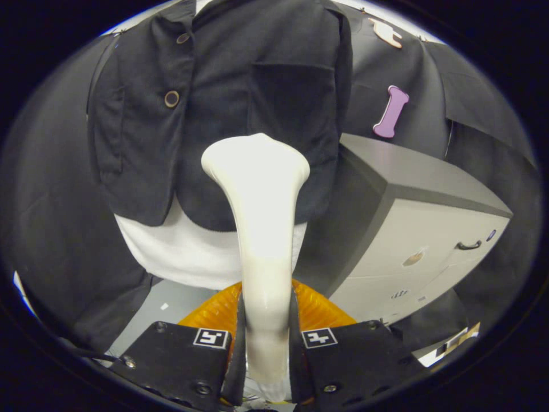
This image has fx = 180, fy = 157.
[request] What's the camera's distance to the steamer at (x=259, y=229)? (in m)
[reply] around 0.116 m
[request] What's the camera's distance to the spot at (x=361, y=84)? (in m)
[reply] around 0.435 m
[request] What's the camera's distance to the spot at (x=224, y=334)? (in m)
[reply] around 0.058 m
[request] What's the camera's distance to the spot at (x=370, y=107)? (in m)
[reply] around 0.496 m
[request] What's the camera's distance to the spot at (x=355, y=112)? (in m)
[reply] around 0.515 m
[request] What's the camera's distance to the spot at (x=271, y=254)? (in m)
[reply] around 0.111 m
